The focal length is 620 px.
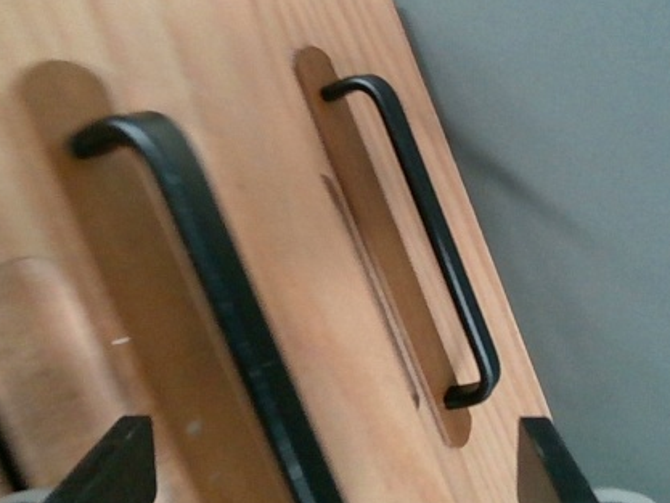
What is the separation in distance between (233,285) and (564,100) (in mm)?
274

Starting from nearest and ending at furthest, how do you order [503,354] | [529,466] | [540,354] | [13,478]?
1. [529,466]
2. [13,478]
3. [503,354]
4. [540,354]

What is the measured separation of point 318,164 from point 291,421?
0.13 m

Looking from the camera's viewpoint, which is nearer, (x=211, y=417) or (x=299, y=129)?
(x=211, y=417)

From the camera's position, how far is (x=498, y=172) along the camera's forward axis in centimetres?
39.4

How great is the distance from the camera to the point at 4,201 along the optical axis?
0.15m

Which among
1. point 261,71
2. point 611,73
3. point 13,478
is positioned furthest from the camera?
point 611,73

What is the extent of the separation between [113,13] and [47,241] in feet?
0.27

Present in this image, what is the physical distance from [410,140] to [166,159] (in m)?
0.14

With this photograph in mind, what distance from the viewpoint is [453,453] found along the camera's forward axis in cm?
29.6

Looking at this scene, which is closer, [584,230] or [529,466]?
[529,466]

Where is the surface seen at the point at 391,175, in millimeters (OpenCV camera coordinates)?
(29, -40, 321)

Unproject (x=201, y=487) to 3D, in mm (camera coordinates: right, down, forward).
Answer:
(-36, 64, 174)

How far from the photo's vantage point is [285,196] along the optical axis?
9.65 inches

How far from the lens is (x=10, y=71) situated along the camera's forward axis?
0.540 feet

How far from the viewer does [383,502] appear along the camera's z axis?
9.58 inches

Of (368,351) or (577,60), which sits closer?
(368,351)

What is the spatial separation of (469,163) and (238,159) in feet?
0.70

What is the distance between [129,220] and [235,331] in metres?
0.04

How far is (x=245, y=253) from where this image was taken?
218 mm

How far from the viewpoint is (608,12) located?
331 mm

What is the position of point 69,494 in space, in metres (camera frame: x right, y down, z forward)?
(-0.047, 0.043, 0.114)

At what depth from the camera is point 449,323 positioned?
327mm
